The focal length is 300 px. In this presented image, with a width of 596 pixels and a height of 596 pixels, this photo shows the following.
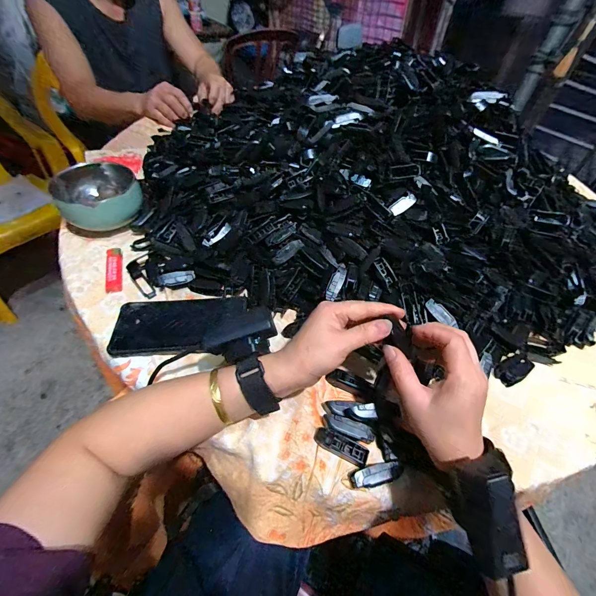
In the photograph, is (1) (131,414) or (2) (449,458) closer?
(2) (449,458)

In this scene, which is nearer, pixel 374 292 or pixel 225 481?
pixel 225 481

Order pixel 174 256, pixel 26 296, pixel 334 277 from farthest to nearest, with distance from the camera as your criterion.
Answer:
pixel 26 296 > pixel 174 256 > pixel 334 277

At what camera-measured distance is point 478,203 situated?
44.8 centimetres

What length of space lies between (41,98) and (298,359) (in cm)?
153.7

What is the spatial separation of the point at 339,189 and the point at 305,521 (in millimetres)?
401

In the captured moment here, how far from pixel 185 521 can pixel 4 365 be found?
4.052 feet

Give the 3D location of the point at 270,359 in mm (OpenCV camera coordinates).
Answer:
(-26, 58, 281)

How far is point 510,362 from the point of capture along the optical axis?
0.387 meters

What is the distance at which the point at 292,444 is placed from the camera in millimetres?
311

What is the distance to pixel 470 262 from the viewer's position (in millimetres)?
426

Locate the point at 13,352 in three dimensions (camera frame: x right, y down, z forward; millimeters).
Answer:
(-1121, 214, 1178)

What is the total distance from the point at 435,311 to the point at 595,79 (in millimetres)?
2506

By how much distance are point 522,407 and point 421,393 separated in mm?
205

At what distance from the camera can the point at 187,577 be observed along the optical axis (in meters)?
0.341

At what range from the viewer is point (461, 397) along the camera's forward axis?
242mm

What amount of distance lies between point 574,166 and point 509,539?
8.977 feet

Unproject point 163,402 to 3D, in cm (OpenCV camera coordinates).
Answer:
(-13.4, 10.4, 29.8)

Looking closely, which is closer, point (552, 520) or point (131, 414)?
point (131, 414)

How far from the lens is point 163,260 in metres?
0.439

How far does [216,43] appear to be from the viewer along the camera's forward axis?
1.562 meters

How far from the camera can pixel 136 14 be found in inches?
36.11

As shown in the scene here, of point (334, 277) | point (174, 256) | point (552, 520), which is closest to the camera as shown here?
point (334, 277)
